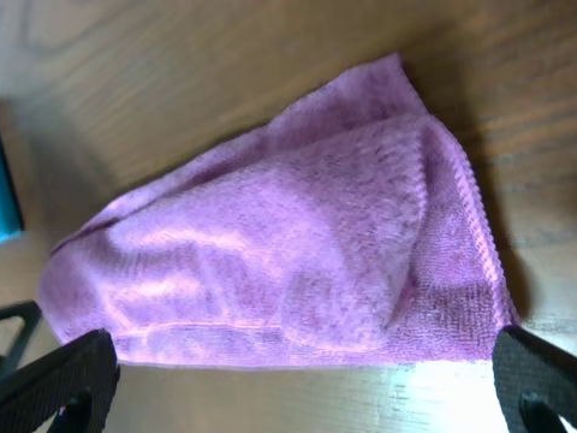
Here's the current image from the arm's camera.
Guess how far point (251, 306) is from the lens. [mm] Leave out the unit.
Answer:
184
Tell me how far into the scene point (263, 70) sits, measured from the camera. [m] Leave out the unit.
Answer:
0.169
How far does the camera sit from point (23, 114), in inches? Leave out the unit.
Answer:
13.3
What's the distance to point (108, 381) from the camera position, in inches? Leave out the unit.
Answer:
3.7
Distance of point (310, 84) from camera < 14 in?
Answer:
yes
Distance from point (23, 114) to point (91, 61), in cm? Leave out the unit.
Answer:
13.3
